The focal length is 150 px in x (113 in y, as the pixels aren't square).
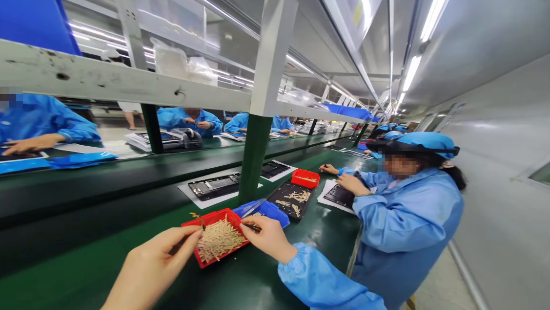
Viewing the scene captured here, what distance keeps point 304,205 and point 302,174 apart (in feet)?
0.82

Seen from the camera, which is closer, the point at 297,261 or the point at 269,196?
the point at 297,261

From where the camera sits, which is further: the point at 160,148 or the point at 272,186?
the point at 160,148

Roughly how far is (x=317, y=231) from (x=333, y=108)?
1828 millimetres

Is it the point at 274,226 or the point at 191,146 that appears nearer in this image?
the point at 274,226

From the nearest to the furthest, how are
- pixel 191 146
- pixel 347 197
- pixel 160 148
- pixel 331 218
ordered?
pixel 331 218 < pixel 347 197 < pixel 160 148 < pixel 191 146

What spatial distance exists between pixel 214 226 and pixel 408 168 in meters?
0.72

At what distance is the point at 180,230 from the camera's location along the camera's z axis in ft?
0.71

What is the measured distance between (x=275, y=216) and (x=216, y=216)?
17.0 cm

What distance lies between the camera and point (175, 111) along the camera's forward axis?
1.19 metres

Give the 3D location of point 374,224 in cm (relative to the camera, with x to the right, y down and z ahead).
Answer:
(28.3, 26.0, 40.1)

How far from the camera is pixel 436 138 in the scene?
0.50 metres

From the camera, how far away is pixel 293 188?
0.67 meters

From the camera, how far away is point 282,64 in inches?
12.77

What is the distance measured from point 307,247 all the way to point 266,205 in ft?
0.71

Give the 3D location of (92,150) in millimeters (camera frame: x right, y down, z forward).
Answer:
(-947, -30, 839)

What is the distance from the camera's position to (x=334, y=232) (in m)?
0.45

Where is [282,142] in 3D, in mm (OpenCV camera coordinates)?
(88, -192, 1783)

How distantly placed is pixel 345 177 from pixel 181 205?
0.61 metres

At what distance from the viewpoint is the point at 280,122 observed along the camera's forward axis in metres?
2.35

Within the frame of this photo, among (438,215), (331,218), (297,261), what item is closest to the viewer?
(297,261)

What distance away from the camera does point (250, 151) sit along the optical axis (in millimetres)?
403

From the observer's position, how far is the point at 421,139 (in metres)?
0.51
